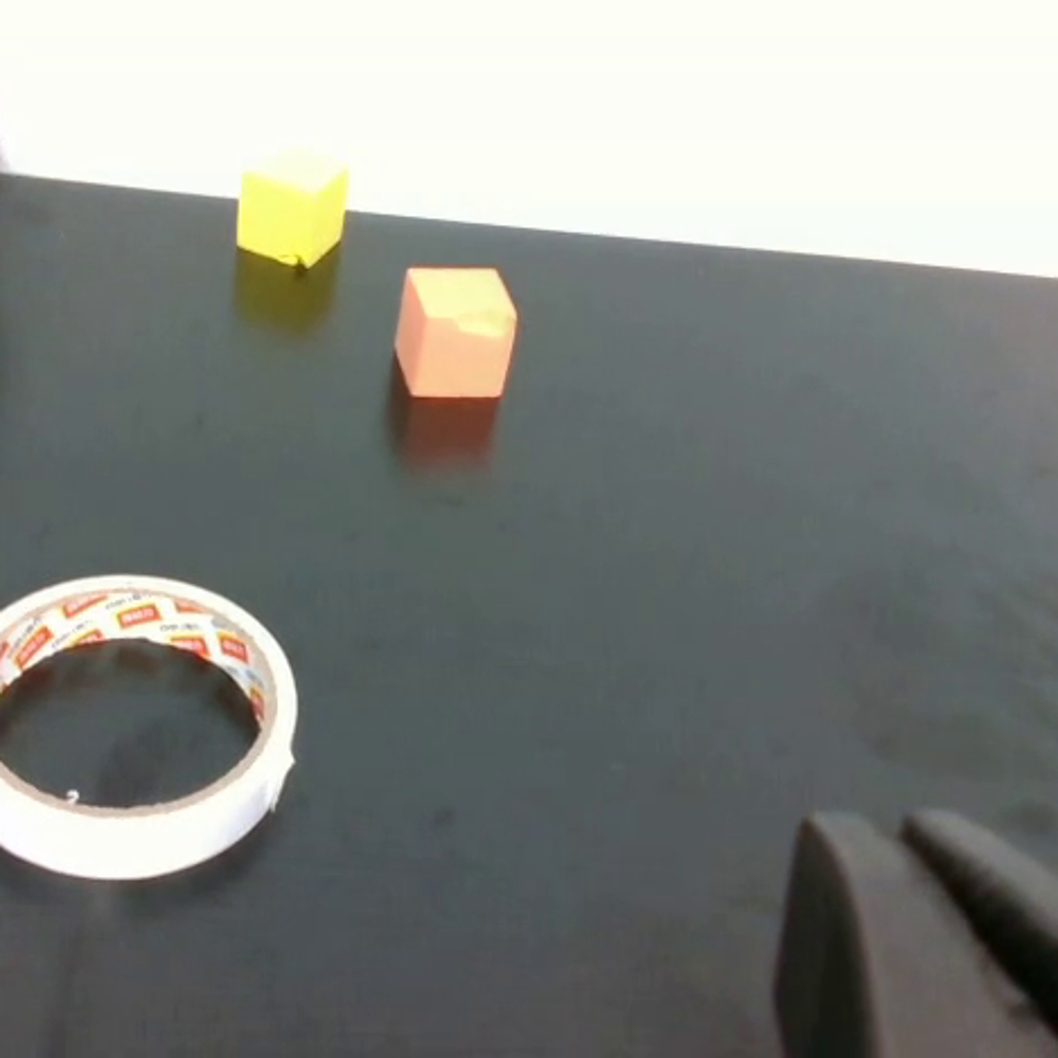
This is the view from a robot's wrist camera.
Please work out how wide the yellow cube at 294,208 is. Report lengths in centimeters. Maybe 4.7 centimeters.
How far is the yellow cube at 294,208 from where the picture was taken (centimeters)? Looks like 59.4 centimeters.
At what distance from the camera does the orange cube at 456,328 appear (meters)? I'd estimate 0.529 meters.
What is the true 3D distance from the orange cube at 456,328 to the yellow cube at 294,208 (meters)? Looks like 0.111 meters.
